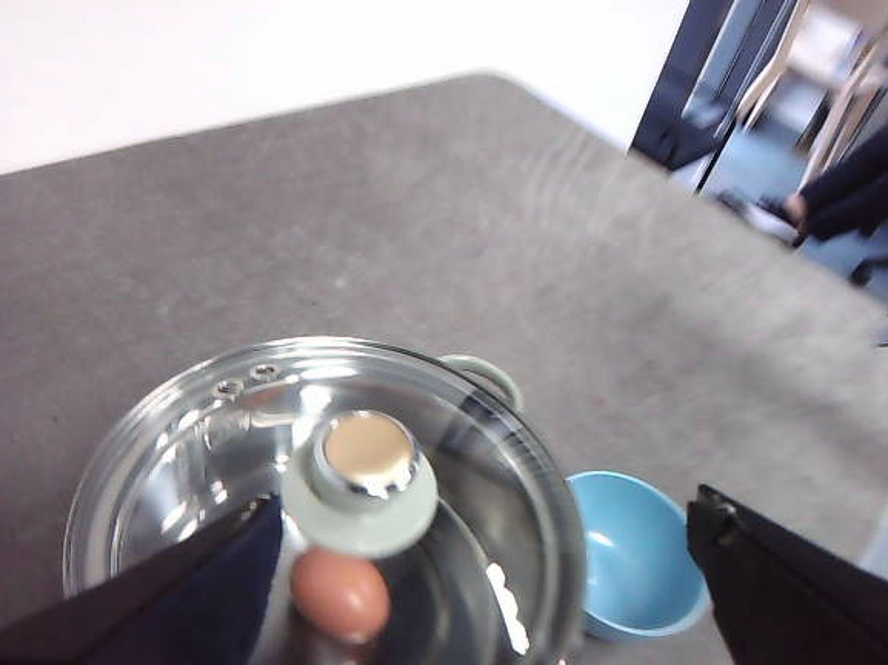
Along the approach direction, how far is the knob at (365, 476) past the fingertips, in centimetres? 15.1
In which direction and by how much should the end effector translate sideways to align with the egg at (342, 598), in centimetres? left 7.7
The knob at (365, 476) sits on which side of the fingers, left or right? left
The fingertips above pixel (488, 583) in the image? yes
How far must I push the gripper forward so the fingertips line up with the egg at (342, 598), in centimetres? 19.2
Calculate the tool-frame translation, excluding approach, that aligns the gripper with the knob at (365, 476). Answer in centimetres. left 5.2; down 7.6
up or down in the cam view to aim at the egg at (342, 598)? down
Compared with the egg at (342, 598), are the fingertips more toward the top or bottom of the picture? top
